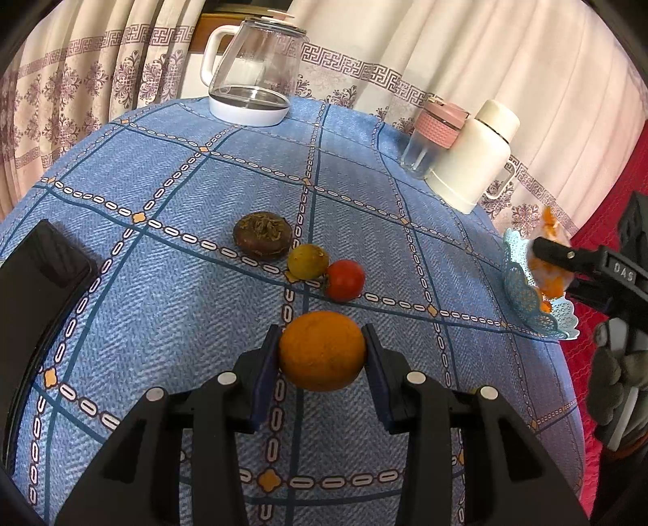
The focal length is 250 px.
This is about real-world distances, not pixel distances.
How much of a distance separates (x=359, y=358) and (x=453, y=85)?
64.0 cm

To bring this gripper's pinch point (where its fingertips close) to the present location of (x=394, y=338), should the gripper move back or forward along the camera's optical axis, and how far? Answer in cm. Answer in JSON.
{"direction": "forward", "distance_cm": 3.6}

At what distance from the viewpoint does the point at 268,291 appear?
0.155 meters

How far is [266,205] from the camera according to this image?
214 millimetres

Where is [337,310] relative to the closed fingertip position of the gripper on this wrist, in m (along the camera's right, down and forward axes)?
(0.011, -0.005, 0.036)

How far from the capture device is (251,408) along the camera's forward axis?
64 millimetres

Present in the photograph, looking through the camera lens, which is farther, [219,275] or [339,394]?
[219,275]

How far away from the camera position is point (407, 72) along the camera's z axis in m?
0.440

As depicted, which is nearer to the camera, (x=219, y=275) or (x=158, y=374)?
(x=158, y=374)

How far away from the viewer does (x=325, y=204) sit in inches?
9.80

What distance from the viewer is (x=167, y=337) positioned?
4.27 inches

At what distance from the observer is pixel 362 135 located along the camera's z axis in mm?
477

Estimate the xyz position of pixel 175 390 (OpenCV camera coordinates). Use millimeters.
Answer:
(-69, 59, 92)

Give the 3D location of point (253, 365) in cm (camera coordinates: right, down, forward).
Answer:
(-2.5, 3.6, 8.3)

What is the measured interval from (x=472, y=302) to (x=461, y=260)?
72 mm

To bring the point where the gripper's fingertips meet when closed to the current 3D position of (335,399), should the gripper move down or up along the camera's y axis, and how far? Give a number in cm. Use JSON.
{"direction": "down", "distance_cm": 3.8}

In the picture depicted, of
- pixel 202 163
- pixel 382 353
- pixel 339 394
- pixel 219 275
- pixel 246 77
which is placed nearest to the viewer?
pixel 382 353

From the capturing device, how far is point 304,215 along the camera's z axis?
22.4 centimetres

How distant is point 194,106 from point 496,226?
0.962 metres

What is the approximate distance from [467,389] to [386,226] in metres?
0.186

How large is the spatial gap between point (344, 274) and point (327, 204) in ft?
0.379

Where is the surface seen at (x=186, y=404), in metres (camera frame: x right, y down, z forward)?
(-0.044, 0.045, 0.062)

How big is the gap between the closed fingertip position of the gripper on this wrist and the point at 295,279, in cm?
5.1

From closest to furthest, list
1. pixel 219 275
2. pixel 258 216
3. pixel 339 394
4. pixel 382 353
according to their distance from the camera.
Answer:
pixel 382 353, pixel 339 394, pixel 219 275, pixel 258 216

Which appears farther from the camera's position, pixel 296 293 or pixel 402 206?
pixel 402 206

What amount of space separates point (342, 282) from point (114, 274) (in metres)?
0.147

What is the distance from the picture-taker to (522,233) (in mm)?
681
